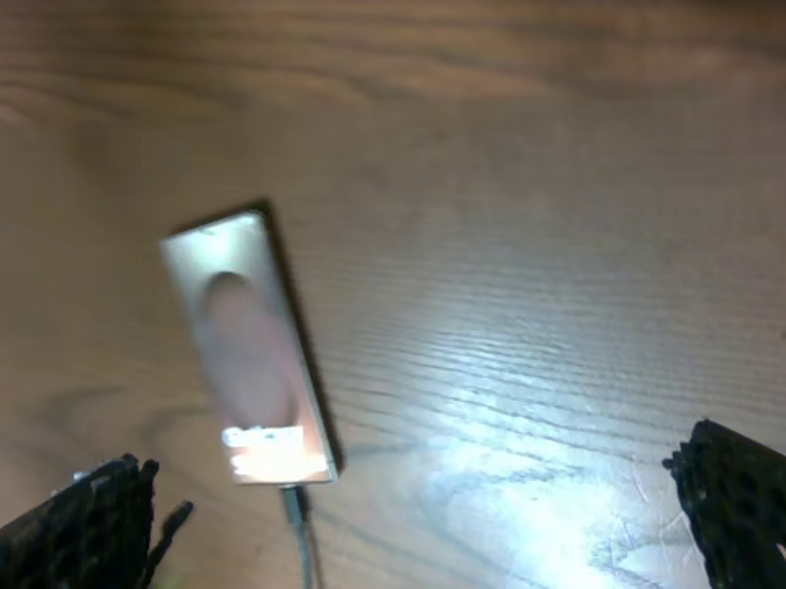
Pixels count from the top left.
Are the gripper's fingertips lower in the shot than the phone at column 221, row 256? yes
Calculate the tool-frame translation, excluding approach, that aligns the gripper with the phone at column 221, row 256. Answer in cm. left 10.1 centimeters / down 3.6 centimeters
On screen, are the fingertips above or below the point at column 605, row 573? above
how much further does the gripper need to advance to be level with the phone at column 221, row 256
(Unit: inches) approximately 8.3 inches
